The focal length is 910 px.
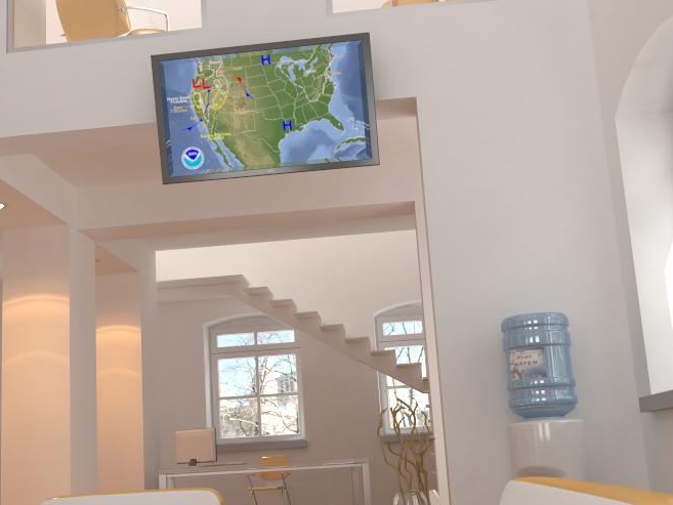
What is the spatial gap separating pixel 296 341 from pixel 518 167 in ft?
23.3

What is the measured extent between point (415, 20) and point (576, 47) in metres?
1.03

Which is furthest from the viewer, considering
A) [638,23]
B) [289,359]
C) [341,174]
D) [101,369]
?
[289,359]

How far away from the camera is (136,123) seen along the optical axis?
5.96m

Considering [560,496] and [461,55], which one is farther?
[461,55]

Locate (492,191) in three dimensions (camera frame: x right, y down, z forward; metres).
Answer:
(0.96, -0.38, 5.67)

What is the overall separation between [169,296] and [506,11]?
6875 mm

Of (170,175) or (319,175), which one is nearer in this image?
(170,175)

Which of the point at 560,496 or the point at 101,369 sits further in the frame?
the point at 101,369

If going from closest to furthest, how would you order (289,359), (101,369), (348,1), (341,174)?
(348,1), (341,174), (101,369), (289,359)

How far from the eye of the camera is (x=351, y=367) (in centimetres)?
1189

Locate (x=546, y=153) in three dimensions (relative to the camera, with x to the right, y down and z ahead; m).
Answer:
(1.30, -0.61, 5.69)

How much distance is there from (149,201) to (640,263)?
4.77 m

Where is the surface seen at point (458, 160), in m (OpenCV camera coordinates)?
(0.76, -0.57, 5.73)

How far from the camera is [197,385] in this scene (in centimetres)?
1199

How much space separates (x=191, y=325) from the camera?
12178 millimetres

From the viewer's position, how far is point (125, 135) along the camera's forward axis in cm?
615

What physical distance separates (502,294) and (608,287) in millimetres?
626

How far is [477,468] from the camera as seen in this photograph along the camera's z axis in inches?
209

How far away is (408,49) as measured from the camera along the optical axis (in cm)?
591

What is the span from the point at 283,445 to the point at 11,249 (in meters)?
4.84

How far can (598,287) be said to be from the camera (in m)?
5.49

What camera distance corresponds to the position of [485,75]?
5835 mm
